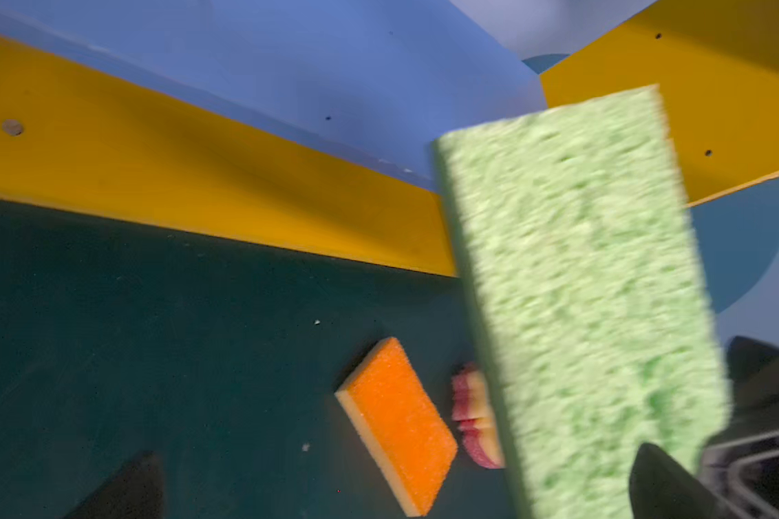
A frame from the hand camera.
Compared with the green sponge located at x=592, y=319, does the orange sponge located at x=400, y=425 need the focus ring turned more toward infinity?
yes
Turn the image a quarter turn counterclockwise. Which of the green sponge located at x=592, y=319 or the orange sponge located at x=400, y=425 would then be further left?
the green sponge
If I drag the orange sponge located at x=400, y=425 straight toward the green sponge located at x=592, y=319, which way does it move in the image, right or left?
right
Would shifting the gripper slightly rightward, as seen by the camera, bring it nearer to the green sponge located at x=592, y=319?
yes
